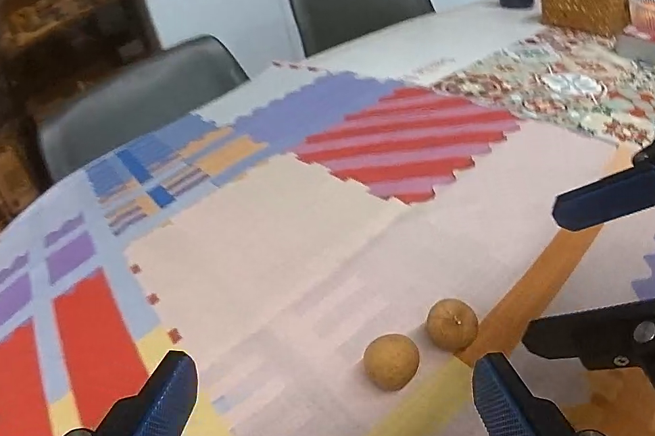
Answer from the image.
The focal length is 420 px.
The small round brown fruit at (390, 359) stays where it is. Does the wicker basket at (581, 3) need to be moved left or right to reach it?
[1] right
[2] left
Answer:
[2]
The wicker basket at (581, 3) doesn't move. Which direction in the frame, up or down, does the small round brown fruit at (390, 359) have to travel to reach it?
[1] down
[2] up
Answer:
[2]
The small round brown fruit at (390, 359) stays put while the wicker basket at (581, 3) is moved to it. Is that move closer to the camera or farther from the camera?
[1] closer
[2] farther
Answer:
[1]
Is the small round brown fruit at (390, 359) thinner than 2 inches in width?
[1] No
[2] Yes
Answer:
[2]
